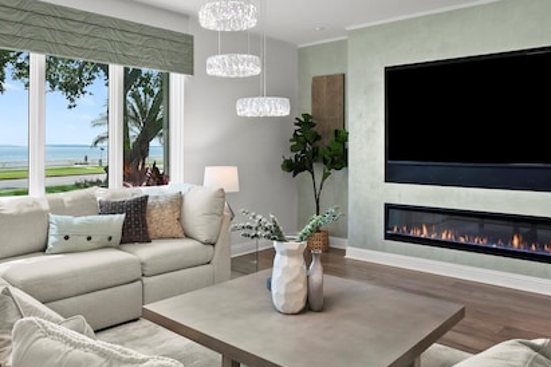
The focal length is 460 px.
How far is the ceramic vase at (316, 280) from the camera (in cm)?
222.3
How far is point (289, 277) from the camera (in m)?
2.186
